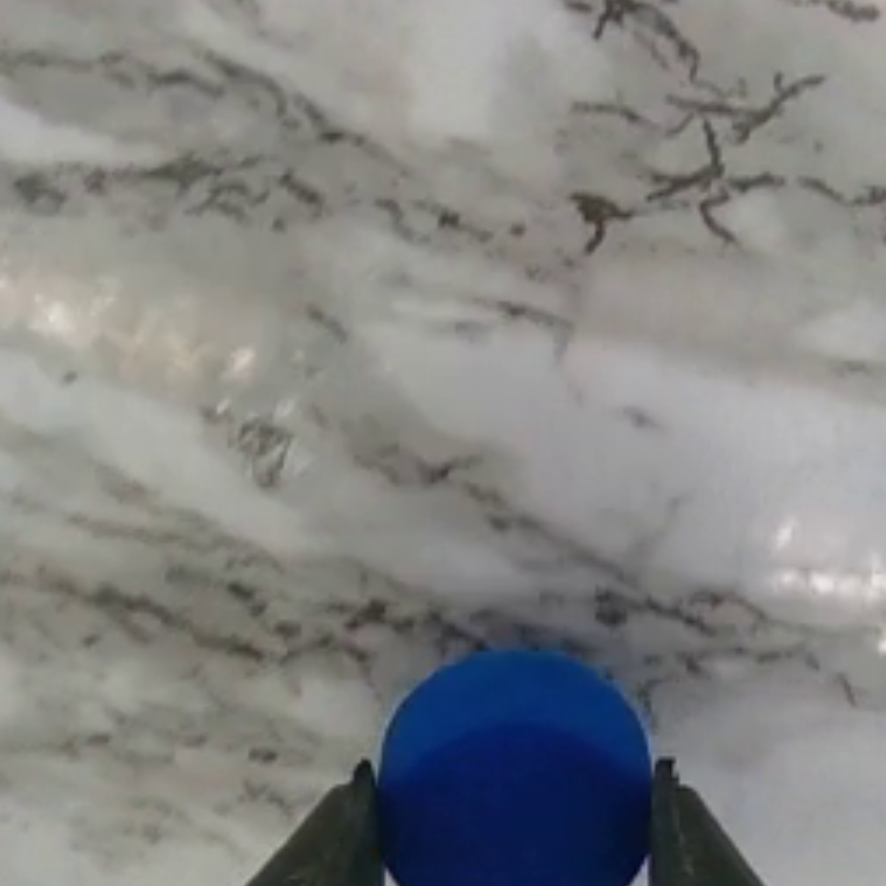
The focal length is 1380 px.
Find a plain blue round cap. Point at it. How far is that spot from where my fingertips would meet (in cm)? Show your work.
Where the fingertips would meet: at (520, 813), depth ≈ 14.9 cm
Plain blue round cap: at (516, 765), depth ≈ 14.0 cm
Ahead = object depth - fingertip depth = 14.0 - 14.9 = -0.9 cm
Right of the fingertips ≈ 0.0 cm
Down from the fingertips ≈ -0.6 cm
Straight-line distance = sqrt(ahead^2 + right^2 + down^2) = sqrt((-0.9)^2 + 0.0^2 + (-0.6)^2) = 1.1 cm
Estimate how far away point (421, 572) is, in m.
0.153
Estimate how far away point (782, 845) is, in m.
0.171
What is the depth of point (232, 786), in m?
0.166
